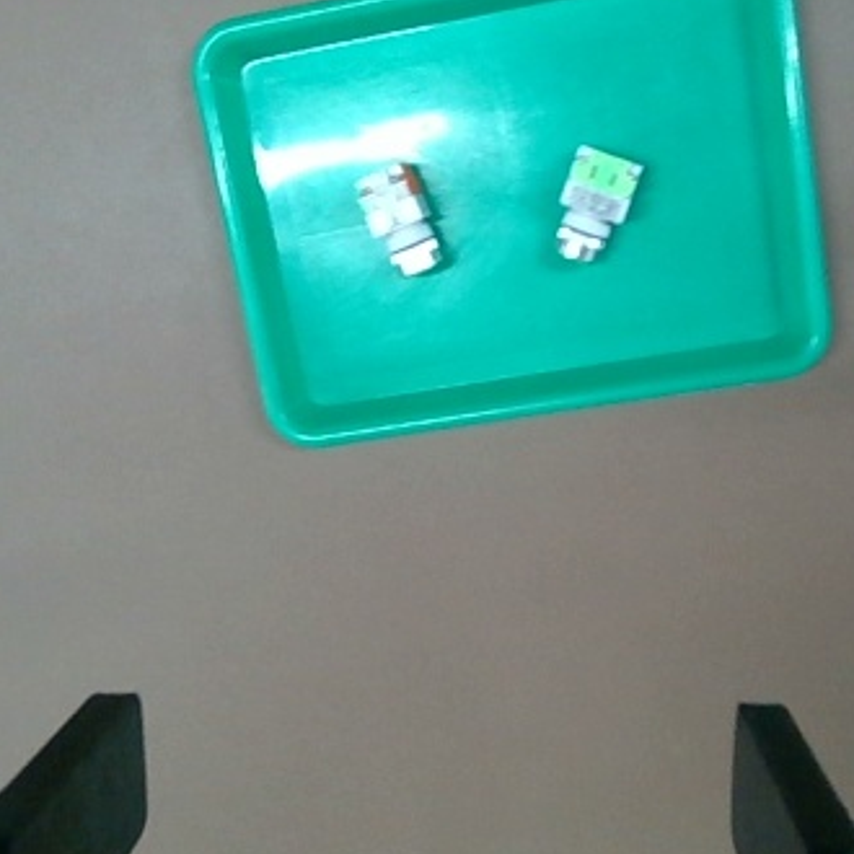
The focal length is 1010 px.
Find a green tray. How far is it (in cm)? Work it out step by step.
Pixel: (645, 50)
Endpoints: (233, 252), (809, 137)
Size in the image = sqrt((809 - 233)^2 + (252 - 137)^2) = 587 px
Physical size: about 33.7 cm
Distance from the camera = focal length * physical size / size in the image = 1010 * 33.7 / 587 = 58.0 cm
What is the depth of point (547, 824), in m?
0.68
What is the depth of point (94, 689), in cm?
68.6
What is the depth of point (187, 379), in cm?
63.6
